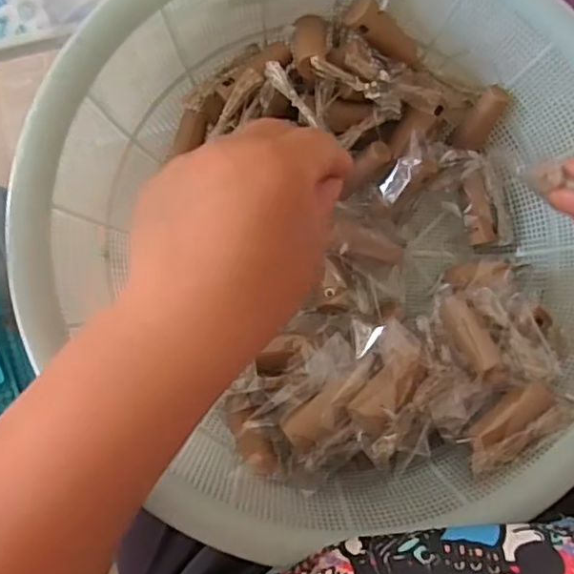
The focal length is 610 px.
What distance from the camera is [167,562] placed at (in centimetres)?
38.1

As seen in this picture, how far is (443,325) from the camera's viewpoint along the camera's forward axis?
0.365 meters

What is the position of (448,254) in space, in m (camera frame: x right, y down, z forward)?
(0.111, -0.023, 0.418)

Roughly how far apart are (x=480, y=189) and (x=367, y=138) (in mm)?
90

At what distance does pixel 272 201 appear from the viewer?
22.8 centimetres

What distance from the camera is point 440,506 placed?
0.316 metres

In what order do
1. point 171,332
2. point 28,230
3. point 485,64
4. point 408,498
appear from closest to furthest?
point 171,332 < point 28,230 < point 408,498 < point 485,64

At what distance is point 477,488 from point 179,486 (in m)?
0.151

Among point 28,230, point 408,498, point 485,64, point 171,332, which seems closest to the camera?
point 171,332

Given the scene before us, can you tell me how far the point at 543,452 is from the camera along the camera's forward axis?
31.9 cm

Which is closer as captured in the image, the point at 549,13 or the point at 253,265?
the point at 253,265

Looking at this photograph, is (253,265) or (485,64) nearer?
(253,265)

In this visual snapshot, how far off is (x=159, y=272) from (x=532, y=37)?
26.3cm

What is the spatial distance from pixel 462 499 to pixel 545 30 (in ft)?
0.861

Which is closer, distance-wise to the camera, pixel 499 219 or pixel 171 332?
pixel 171 332

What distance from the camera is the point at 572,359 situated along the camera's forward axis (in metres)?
0.344

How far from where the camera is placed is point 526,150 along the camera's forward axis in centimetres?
39.1

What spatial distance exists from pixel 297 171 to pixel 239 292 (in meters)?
0.052

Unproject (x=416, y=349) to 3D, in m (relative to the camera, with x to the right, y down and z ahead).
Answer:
(0.071, 0.034, 0.338)

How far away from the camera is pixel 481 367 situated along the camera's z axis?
0.327m

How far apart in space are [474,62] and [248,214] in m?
0.237

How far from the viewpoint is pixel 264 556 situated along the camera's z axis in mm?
299

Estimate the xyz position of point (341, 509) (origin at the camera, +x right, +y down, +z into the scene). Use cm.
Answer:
(2.9, 11.5, 32.3)
